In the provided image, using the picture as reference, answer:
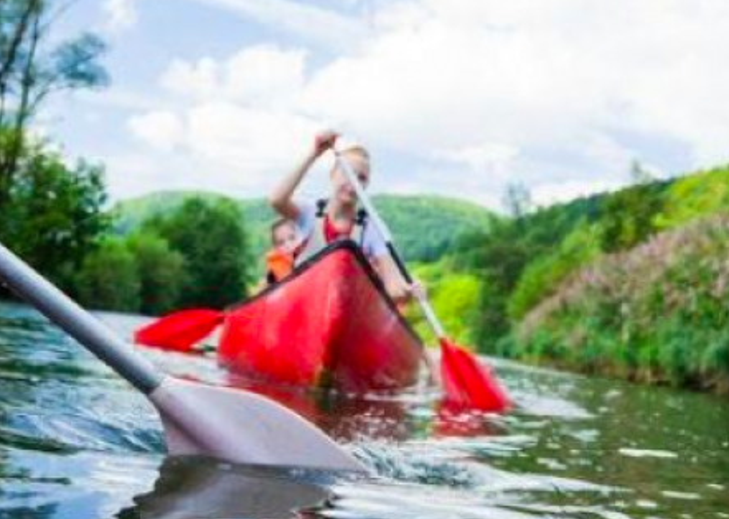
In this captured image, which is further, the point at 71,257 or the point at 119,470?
the point at 71,257

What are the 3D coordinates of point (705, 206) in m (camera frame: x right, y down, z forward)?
(8.32, -1.34, 27.88)

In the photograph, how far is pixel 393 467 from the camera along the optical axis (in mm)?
3394

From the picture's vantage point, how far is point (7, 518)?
2005mm

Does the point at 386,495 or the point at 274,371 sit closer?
the point at 386,495

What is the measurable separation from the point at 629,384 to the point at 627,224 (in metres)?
17.2

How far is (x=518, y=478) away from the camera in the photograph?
3.48m

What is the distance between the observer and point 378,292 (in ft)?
21.2

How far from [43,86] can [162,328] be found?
712 inches

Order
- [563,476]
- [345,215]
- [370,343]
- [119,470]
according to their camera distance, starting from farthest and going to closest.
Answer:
[345,215] > [370,343] > [563,476] > [119,470]

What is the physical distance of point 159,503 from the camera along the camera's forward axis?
92.4 inches

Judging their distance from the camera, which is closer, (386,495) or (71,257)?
(386,495)

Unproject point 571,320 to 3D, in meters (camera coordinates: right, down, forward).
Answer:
(2.97, 0.89, 16.21)

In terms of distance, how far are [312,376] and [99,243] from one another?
23.4 metres

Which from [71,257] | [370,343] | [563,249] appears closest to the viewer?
[370,343]

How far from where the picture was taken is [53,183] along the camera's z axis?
25516mm

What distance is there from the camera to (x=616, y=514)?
117 inches

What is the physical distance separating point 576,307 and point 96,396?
12.4 meters

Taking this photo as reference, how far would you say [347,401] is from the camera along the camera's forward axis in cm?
590

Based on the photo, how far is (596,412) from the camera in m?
6.95

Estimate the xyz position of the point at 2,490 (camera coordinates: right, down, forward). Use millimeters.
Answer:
(-793, 509, 2245)

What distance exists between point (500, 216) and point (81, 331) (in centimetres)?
5219

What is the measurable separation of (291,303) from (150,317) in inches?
1023
